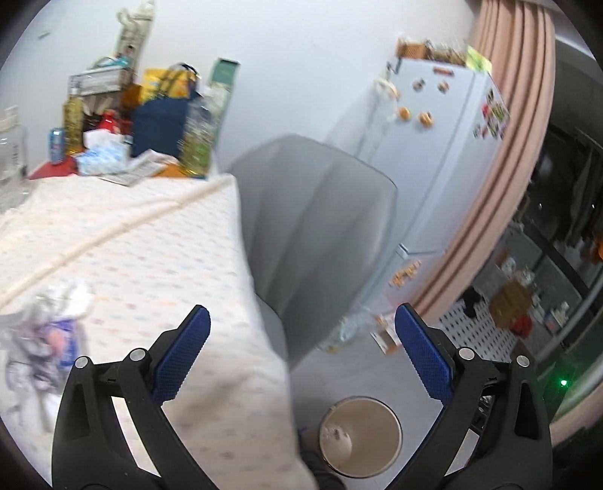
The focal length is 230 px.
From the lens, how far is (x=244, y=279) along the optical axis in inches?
12.67

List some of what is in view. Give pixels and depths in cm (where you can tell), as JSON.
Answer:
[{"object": "pink striped curtain", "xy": [505, 158]}, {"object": "grey chair", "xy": [312, 234], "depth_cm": 55.5}, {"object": "cream tablecloth", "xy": [150, 256], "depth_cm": 27.8}, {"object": "crumpled wrappers", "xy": [45, 335]}]

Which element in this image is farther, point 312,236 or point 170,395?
point 312,236

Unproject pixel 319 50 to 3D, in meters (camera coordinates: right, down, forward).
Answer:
(0.077, -0.839, 0.760)

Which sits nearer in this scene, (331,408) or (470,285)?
(331,408)

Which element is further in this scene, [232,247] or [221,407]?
[232,247]

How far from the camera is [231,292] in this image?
0.284 metres

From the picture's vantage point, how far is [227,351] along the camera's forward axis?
21.3 centimetres

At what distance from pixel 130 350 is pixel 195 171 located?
47.7 centimetres

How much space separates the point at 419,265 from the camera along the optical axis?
1042 mm

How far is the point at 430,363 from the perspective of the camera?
0.070m

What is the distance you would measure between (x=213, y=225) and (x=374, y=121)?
969 millimetres

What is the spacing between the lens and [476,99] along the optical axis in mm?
550

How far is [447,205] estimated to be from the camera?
0.832 meters

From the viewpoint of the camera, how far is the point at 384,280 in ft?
3.307

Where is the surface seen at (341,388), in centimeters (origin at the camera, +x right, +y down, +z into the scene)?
(18.1, 67.3, 89.6)

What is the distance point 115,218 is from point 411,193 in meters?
0.976

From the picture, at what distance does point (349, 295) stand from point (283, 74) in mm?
903
